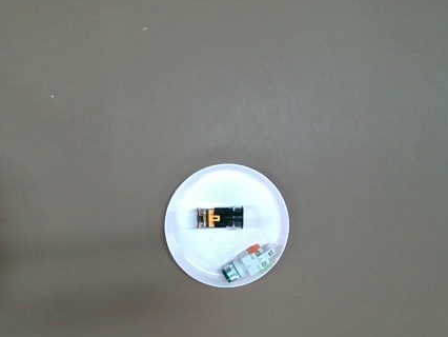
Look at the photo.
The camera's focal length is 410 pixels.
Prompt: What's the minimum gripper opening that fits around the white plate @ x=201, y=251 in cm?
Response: 18.6 centimetres

